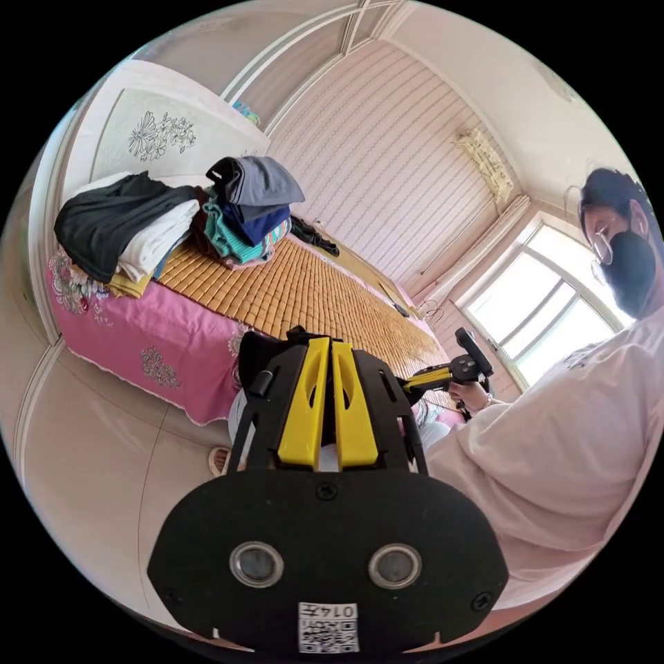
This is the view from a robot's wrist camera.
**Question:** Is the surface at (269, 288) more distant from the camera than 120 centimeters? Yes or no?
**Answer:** No.

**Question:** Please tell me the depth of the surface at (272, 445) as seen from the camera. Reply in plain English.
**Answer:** It's about 6 centimeters away.

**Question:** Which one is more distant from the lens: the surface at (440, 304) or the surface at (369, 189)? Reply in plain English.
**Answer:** The surface at (440, 304), it's more distant.

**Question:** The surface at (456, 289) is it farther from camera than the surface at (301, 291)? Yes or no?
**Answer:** Yes.

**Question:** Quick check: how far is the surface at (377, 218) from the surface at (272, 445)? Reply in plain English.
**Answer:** About 242 centimeters, straight-line.

